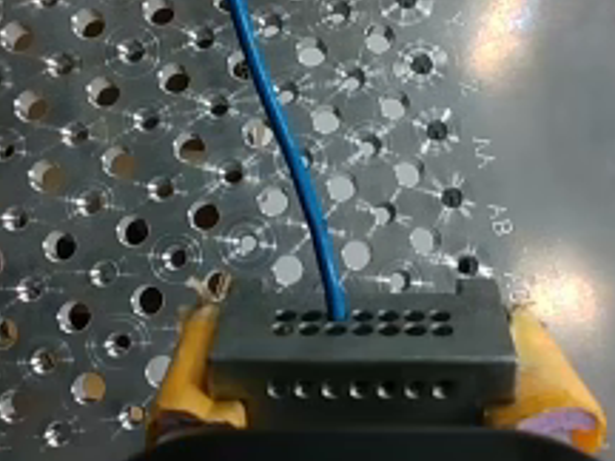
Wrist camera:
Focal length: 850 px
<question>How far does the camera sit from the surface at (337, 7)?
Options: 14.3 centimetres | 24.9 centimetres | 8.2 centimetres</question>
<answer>24.9 centimetres</answer>
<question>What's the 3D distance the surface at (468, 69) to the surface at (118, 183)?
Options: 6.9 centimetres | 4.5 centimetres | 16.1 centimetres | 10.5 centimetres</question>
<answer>10.5 centimetres</answer>
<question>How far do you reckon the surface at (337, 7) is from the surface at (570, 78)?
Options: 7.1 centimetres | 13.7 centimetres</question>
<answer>7.1 centimetres</answer>
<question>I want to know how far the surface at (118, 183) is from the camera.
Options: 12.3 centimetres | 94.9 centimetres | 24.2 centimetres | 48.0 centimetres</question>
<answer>24.2 centimetres</answer>
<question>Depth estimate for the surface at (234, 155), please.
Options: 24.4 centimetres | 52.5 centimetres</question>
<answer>24.4 centimetres</answer>
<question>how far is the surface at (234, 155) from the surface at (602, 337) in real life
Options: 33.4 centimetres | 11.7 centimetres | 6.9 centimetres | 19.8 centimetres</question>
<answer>11.7 centimetres</answer>
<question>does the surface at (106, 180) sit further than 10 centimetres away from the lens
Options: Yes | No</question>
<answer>Yes</answer>
